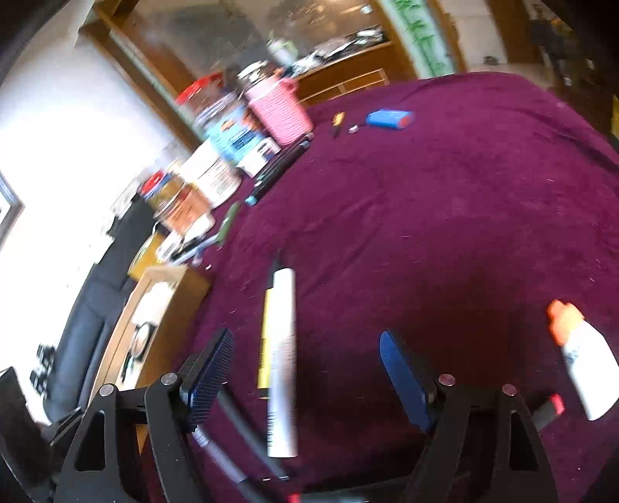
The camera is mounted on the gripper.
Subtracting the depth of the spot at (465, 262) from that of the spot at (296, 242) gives 4.0 in.
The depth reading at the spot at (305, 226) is 9.5 in.
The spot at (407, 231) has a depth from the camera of 6.8 in.
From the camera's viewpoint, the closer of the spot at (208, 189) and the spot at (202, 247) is the spot at (202, 247).
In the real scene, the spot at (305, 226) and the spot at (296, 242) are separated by 0.8 in, point to point.
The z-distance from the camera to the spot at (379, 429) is 4.0 in.
